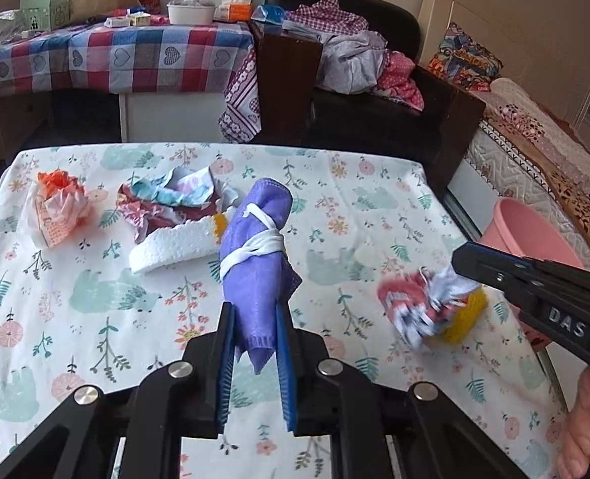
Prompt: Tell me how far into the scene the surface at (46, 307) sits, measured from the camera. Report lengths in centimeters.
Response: 15.8

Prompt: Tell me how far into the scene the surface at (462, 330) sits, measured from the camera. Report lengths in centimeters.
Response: 22.7

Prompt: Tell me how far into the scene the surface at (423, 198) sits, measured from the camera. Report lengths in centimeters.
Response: 37.2

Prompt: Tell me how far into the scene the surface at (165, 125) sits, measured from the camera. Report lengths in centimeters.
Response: 90.6

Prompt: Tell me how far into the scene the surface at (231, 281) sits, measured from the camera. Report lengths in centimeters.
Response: 13.1

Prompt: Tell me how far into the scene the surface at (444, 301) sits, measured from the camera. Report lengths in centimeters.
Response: 19.2

